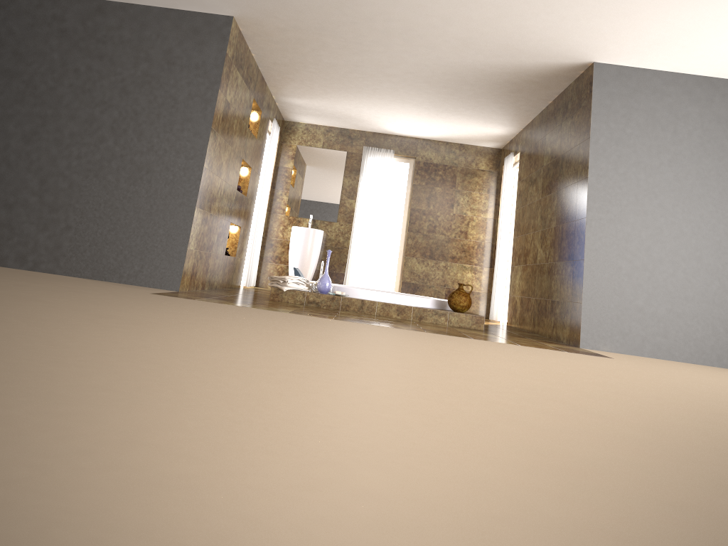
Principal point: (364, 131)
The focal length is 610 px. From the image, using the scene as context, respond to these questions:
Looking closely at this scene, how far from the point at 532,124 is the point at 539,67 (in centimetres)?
178

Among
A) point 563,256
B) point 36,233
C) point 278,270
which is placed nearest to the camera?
point 36,233

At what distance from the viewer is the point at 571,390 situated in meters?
2.34

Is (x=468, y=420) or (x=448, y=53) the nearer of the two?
(x=468, y=420)

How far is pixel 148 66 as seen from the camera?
5.59m

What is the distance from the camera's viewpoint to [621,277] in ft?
16.9

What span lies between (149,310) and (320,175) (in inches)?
238

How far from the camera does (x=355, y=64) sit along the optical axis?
257 inches

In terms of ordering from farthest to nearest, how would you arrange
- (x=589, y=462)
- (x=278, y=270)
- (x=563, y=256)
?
1. (x=278, y=270)
2. (x=563, y=256)
3. (x=589, y=462)

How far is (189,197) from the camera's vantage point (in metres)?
5.31

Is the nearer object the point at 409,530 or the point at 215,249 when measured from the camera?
the point at 409,530

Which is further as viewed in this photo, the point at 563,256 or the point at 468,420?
the point at 563,256

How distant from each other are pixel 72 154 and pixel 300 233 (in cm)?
381

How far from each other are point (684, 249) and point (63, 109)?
554cm

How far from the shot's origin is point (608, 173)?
5371mm

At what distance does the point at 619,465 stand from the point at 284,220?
8.00 m

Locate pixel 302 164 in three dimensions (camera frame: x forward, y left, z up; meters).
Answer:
(9.25, 0.93, -0.50)

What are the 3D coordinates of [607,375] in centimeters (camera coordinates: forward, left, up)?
(312, -124, -124)

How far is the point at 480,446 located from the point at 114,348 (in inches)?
45.3

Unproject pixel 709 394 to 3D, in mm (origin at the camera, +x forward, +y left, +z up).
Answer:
(2882, -1619, -1231)

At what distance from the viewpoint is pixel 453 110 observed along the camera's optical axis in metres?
7.71

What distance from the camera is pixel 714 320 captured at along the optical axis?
200 inches

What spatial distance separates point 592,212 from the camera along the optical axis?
5.29 metres
